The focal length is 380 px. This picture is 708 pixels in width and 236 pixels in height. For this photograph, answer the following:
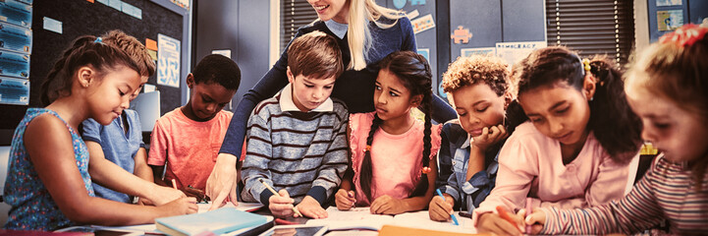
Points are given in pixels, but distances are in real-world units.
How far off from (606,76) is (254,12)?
2.81 m

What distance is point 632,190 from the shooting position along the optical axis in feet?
2.31

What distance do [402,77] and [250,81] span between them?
7.53 feet

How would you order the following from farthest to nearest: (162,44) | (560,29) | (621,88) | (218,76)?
1. (560,29)
2. (162,44)
3. (218,76)
4. (621,88)

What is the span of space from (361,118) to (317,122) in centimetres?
14

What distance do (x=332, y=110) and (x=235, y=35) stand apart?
2.28 meters

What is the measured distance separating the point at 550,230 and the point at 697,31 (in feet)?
1.30

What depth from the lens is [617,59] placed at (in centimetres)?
290

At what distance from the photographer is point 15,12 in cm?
151

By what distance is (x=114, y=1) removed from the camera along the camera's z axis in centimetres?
201

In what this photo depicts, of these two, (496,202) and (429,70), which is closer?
(496,202)

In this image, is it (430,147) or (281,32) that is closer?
(430,147)

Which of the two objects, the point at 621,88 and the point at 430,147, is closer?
the point at 621,88

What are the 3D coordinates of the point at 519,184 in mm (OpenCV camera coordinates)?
(361, 144, 836)

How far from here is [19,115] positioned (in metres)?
1.54

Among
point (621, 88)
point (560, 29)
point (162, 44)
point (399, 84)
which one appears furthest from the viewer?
point (560, 29)

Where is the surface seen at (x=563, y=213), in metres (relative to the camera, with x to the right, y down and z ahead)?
(0.40, 0.18, 0.73)

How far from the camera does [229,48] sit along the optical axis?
3182mm

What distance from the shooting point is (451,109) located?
4.00 ft

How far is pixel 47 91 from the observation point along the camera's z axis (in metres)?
0.92

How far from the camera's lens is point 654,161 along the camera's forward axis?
685 millimetres

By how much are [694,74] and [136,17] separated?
2398 mm

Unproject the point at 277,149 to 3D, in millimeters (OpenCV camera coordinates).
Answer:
(-227, 94, 1136)
